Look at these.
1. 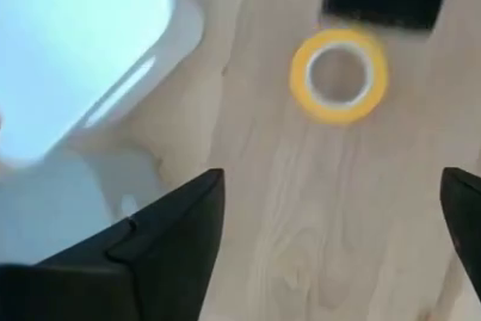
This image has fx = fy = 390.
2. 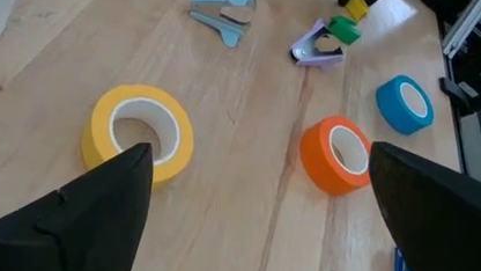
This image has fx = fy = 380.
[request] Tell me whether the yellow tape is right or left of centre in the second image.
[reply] Left.
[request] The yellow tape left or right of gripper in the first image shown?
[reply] Right.
